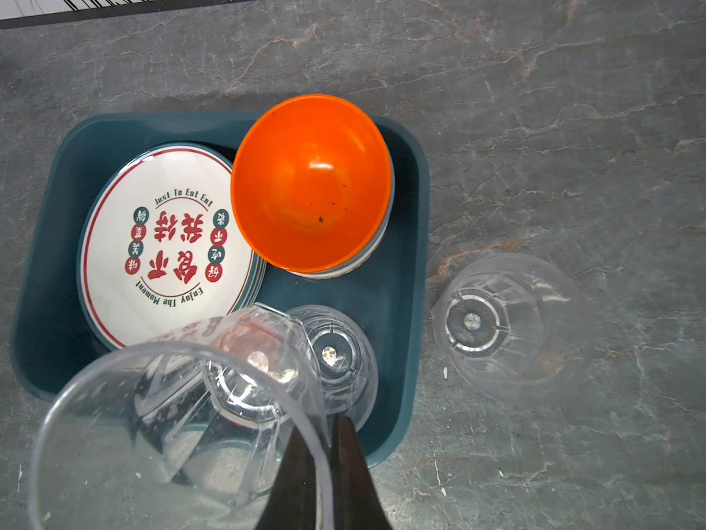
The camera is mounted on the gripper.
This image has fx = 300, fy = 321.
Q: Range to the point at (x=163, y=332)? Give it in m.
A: 0.264 meters.
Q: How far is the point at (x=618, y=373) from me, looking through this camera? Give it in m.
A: 0.265 meters.
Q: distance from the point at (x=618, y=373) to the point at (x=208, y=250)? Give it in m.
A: 0.365 meters.
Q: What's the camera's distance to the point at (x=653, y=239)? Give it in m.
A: 0.278 meters.
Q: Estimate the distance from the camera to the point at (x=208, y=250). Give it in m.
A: 0.275 meters.
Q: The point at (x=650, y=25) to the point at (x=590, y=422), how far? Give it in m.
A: 0.338 meters.
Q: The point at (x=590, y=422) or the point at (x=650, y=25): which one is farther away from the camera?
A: The point at (x=650, y=25).
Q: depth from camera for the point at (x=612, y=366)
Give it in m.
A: 0.266 meters.
